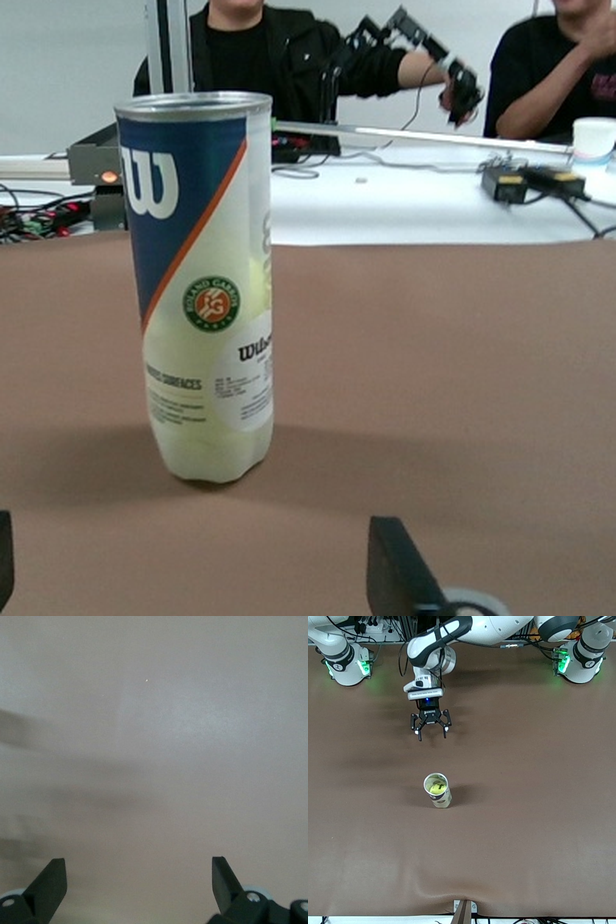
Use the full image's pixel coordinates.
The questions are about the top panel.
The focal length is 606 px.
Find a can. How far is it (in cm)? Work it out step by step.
Position in the image: (202, 286)
Edges: (136, 288), (270, 287)
Size in pixels = sqrt((270 - 136)^2 + (288 - 287)^2) = 134 px
Physical size ≈ 6.9 cm
Depth = focal length * physical size / size in pixels = 606 * 6.9 / 134 = 31.2 cm
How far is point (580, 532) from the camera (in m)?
0.306
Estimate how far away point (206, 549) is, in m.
0.307
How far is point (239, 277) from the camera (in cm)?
29.6
